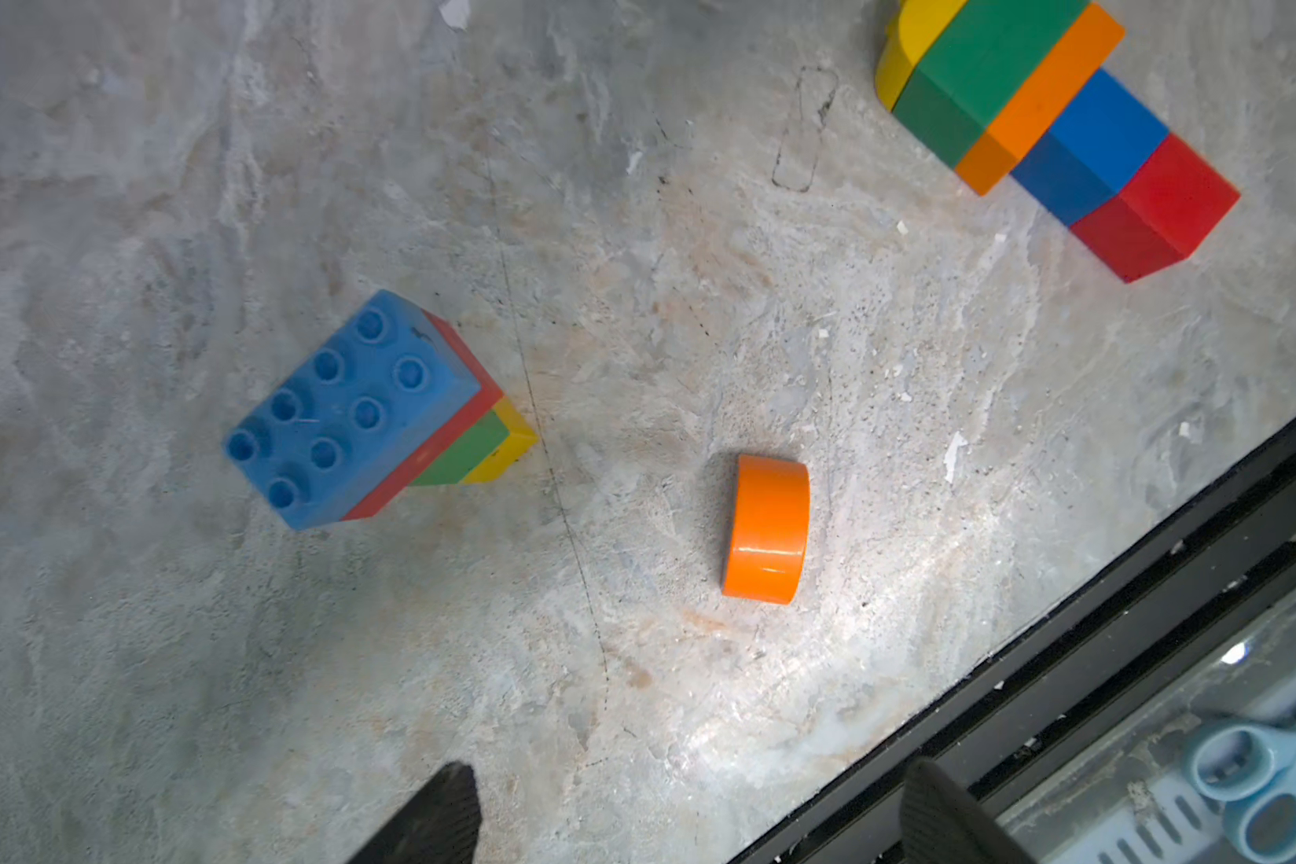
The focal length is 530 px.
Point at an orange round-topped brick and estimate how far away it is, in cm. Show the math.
Position in the image: (772, 499)
Endpoints: (733, 526), (807, 534)
Size in pixels = sqrt((807 - 733)^2 + (534 - 526)^2) = 74 px
Real size: about 3.2 cm
Distance from the camera = focal length * real size / size in pixels = 530 * 3.2 / 74 = 22.9 cm
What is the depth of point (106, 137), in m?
0.269
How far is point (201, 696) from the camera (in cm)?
27.7
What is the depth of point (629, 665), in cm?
26.6
